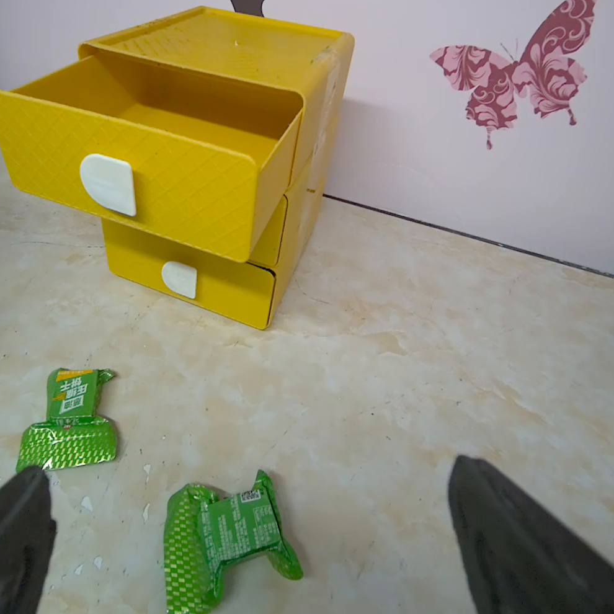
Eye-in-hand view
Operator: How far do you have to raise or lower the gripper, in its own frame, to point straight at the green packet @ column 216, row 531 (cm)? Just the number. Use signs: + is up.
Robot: -18.5
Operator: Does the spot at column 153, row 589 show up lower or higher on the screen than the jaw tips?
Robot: lower
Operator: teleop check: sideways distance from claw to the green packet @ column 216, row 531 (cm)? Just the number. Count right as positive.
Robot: -2.6
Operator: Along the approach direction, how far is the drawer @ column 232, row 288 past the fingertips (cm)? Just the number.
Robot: 27.4
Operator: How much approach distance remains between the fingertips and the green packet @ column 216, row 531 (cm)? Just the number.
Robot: 10.2
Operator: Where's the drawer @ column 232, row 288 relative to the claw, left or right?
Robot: left
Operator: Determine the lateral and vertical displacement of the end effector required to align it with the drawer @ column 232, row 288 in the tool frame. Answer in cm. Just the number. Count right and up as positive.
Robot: [-2.3, -12.1]
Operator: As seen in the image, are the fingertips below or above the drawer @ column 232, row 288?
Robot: below
